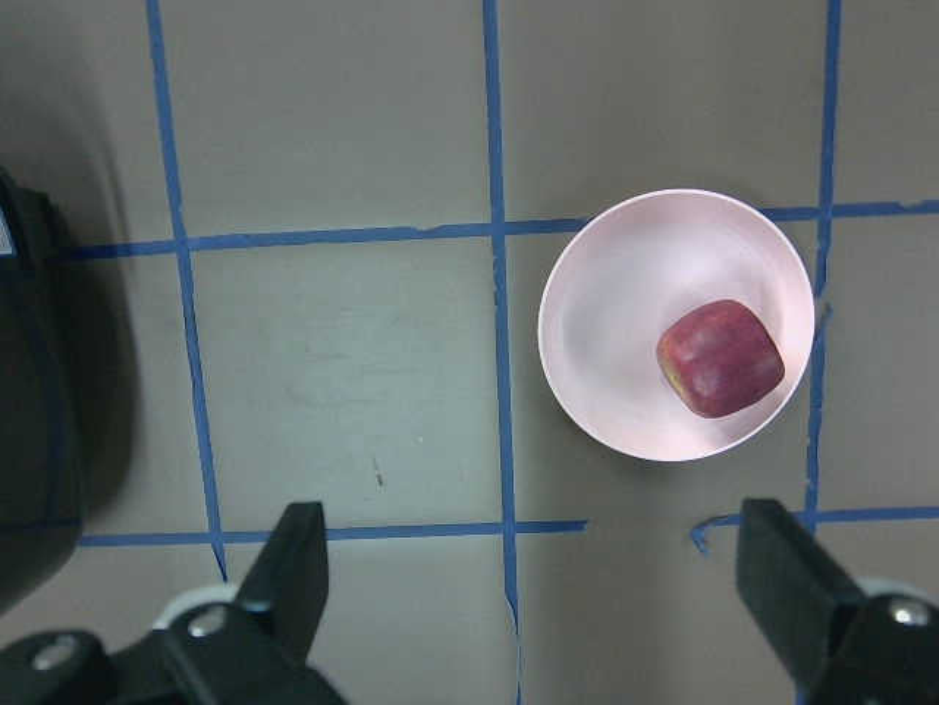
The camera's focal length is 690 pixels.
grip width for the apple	6.8 cm.
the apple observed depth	43.6 cm.
